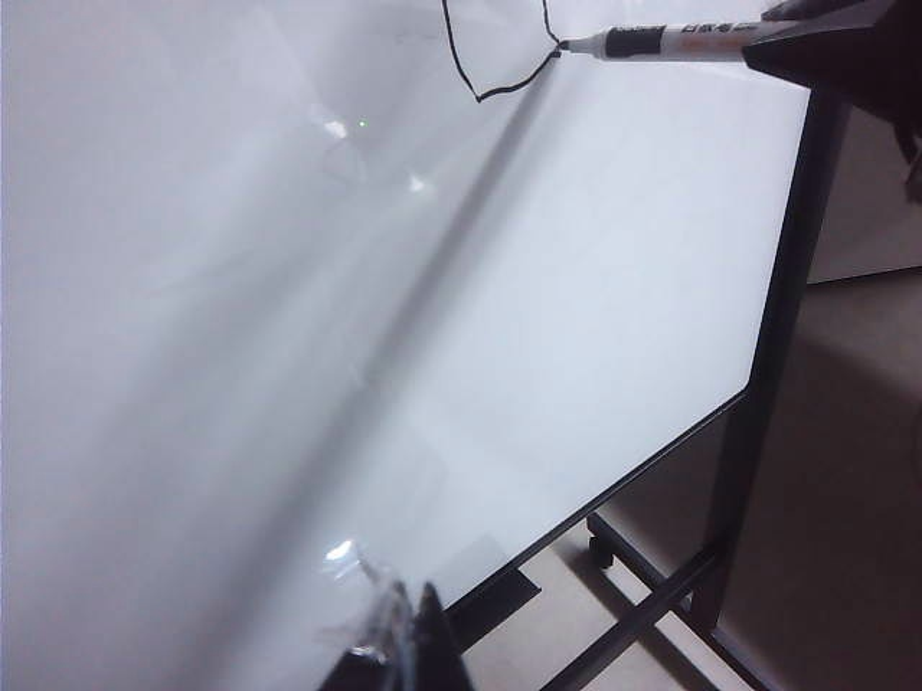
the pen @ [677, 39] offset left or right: right 92 millimeters
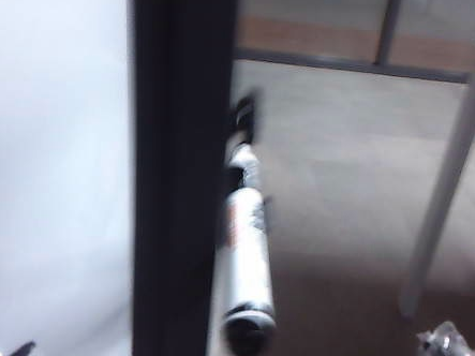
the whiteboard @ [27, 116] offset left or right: left 85 millimeters
